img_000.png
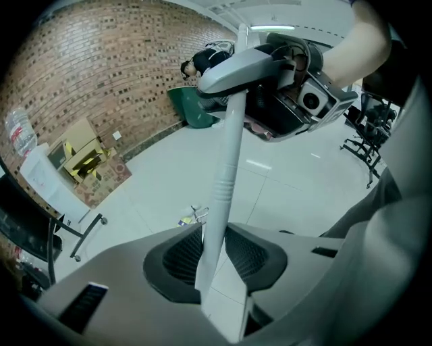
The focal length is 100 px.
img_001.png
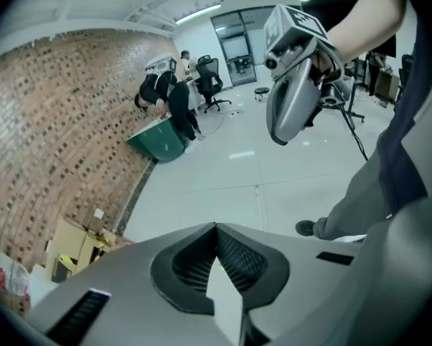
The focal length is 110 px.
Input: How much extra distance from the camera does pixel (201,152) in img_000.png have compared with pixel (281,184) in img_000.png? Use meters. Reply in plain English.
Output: The difference in camera distance, pixel (201,152) in img_000.png minus pixel (281,184) in img_000.png, is 0.42 metres.
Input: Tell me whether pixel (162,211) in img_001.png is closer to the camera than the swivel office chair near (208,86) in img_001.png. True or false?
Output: True
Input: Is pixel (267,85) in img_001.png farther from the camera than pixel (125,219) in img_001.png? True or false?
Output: True
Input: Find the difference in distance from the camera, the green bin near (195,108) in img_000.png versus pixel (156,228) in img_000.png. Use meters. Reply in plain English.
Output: Along the viewing axis, the green bin near (195,108) in img_000.png lies beyond pixel (156,228) in img_000.png by 0.77 metres.
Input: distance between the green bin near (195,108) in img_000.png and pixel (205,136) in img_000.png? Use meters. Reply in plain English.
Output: The 3D distance between the green bin near (195,108) in img_000.png and pixel (205,136) in img_000.png comes to 0.44 metres.
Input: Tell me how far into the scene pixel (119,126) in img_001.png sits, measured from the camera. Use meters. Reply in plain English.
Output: Along the camera's viewing axis, pixel (119,126) in img_001.png is 1.23 metres out.
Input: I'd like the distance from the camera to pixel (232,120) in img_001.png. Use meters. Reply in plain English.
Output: The depth of pixel (232,120) in img_001.png is 1.94 metres.
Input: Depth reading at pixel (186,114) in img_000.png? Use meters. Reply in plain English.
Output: The depth of pixel (186,114) in img_000.png is 1.44 metres.
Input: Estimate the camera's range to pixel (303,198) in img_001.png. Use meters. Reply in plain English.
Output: Relative to the camera, pixel (303,198) in img_001.png sits at a depth of 0.79 metres.
